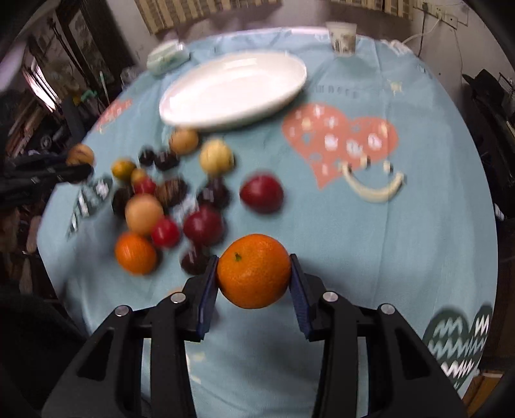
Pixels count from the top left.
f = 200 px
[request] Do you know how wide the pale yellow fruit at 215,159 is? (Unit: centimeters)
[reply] I'd say 3.7 cm.
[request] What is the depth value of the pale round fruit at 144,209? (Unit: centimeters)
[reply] Depth: 18.5 cm.
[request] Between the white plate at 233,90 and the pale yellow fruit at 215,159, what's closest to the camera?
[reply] Should be the pale yellow fruit.
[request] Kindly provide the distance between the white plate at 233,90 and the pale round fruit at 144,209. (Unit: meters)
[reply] 0.246 m
